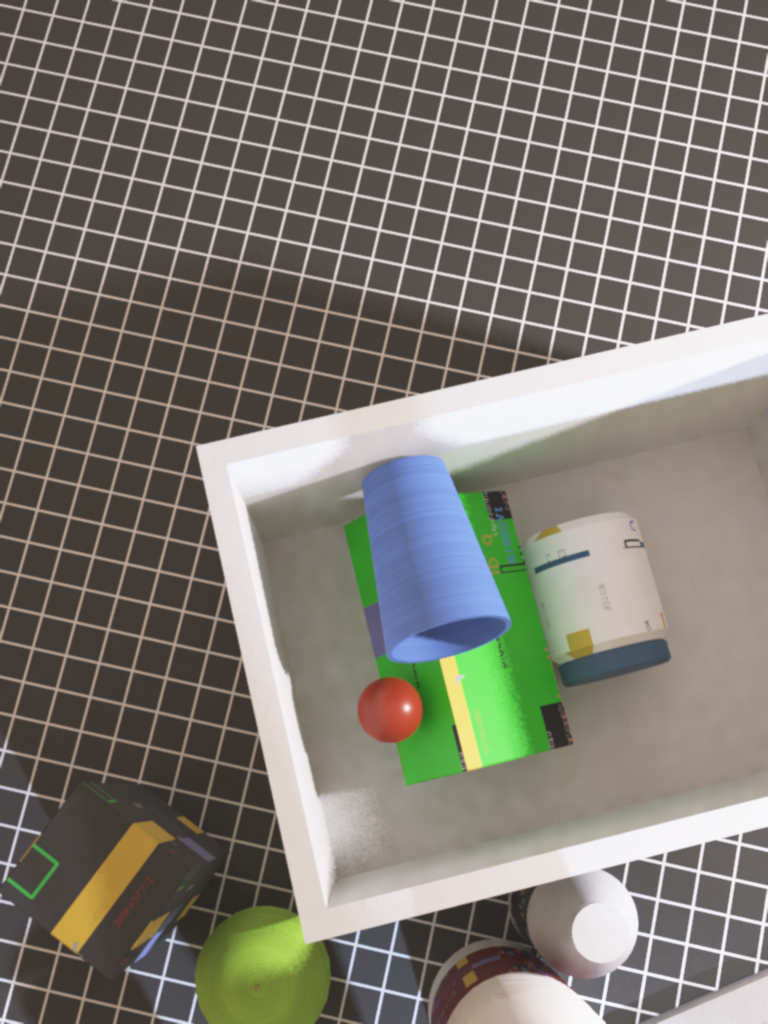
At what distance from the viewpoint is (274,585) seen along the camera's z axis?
2.893ft

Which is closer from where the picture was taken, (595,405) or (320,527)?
(595,405)

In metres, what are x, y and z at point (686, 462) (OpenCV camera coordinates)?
(0.214, -0.035, 0.902)

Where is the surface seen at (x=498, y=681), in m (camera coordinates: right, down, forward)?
(0.071, 0.105, 0.791)

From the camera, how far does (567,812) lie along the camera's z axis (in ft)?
2.790

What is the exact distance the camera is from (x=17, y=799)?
85.3 centimetres

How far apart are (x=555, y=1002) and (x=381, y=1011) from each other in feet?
0.833

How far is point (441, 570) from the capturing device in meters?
0.707

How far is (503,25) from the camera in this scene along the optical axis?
979 mm

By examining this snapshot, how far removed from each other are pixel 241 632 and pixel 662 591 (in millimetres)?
349

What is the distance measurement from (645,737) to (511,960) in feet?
0.647

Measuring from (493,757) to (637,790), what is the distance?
139 millimetres

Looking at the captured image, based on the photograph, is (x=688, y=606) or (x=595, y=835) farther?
(x=688, y=606)

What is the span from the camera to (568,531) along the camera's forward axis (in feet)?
2.669

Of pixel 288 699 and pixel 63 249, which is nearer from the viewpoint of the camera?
pixel 288 699

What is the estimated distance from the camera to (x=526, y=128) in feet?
3.150

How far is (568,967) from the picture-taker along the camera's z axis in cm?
70.5

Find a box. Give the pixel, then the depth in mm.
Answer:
(113, 873), 666 mm

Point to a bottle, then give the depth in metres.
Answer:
[577, 923], 0.667 metres
